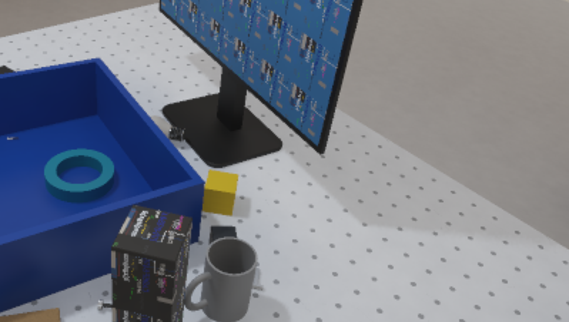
> Say the depth of point (566, 291). Reply in plain English.
About 0.956 m from the camera.
> Depth estimate for point (477, 318), please. Reply in plain English.
Close to 0.879 m.
> Estimate depth: the box @ (149, 287). Reply in plain English.
Depth: 0.622 m.
> Identify whichever of point (198, 63) and point (36, 101) lies farther from the camera. Reply in plain English.
Point (198, 63), it's more distant.
> What's the range from the camera to point (49, 205)? Reply in plain English.
0.900 m or so.
> What is the Euclidean distance between point (36, 101) and the box @ (149, 287)? Reply in plain English.
It's about 0.559 m.
